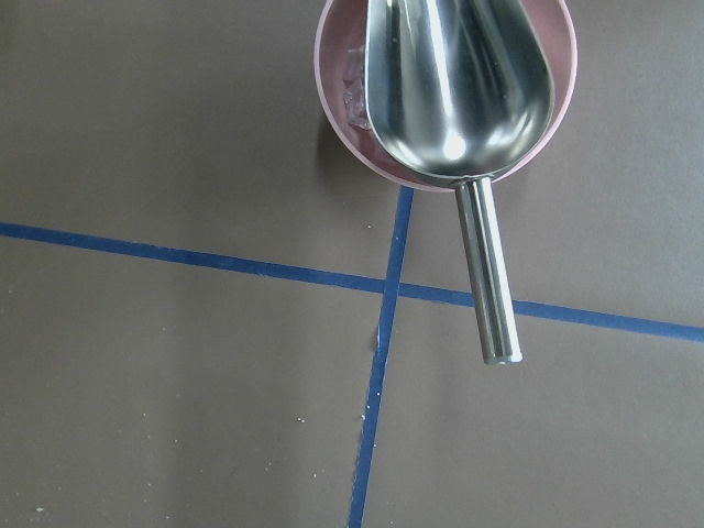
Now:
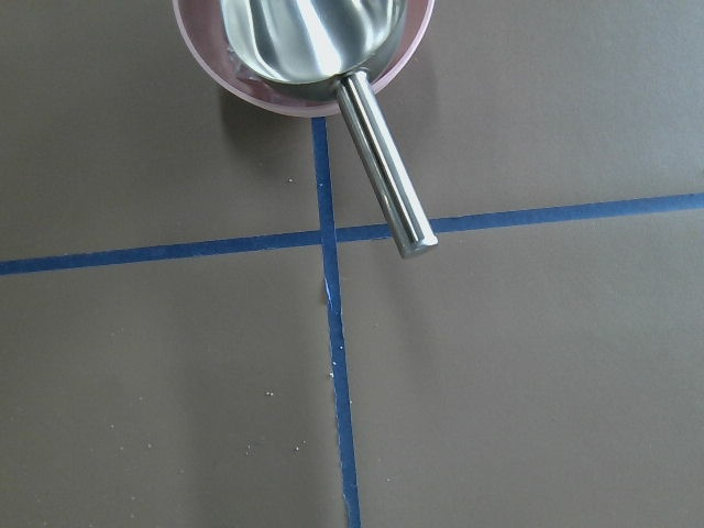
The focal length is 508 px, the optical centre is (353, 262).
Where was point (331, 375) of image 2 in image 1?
[362, 417]
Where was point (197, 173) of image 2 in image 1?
[281, 196]
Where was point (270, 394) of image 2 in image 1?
[301, 420]
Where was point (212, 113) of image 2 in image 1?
[309, 143]
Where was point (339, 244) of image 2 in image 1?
[400, 298]
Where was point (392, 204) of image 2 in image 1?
[488, 312]
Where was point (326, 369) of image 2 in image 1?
[359, 410]
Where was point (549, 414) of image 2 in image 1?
[551, 498]
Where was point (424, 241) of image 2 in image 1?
[511, 357]
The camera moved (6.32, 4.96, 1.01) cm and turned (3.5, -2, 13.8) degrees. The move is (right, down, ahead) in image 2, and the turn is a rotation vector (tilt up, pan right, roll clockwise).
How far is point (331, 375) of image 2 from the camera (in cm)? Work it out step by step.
In image 1: (362, 417)
Lens distortion: small
With the camera's turn undone = (362, 417) rotated by (-3.5, 2, -13.8) degrees = (421, 443)
Shift in x = 421 − 331 = 90 px
Pixels from centre = 421 − 353 = 68 px
Depth = (focal length × move right − pixels from centre × move ahead) ÷ shift = (508 × 6.32 − 68 × 1.01) ÷ 90 = (3210.56 − 68.68) ÷ 90 = 3141.88 ÷ 90 = 34.9 cm
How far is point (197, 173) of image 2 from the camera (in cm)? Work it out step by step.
In image 1: (281, 196)
Lens distortion: small
With the camera's turn undone = (281, 196) rotated by (-3.5, 2, -13.8) degrees = (289, 244)
Shift in x = 289 − 197 = 92 px
Pixels from centre = 289 − 353 = -64 px
Depth = (focal length × move right − pixels from centre × move ahead) ÷ shift = (508 × 6.32 − (-64) × 1.01) ÷ 92 = (3210.56 − (-64.64)) ÷ 92 = 3275.2 ÷ 92 = 35.6 cm
